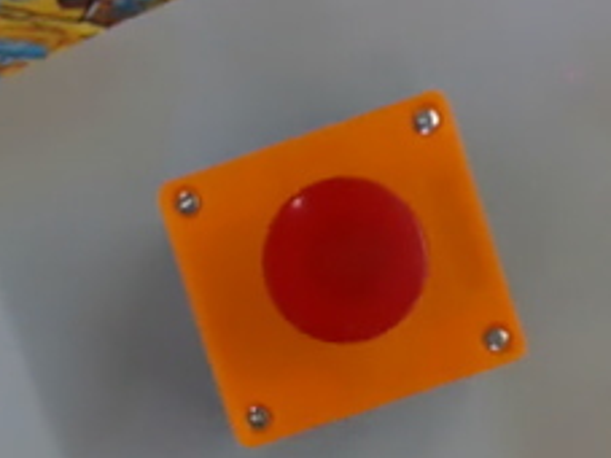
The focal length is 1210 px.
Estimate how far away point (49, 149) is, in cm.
38.0
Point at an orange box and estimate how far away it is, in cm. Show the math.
Pixel: (294, 249)
Edges: (198, 318), (487, 222)
Size in the image = √((487 − 198)² + (318 − 222)²) = 305 px
Real size ≈ 7.7 cm
Distance from the camera = focal length × real size / size in the image = 1210 × 7.7 / 305 = 30.5 cm
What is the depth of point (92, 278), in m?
0.379
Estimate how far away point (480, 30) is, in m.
0.371
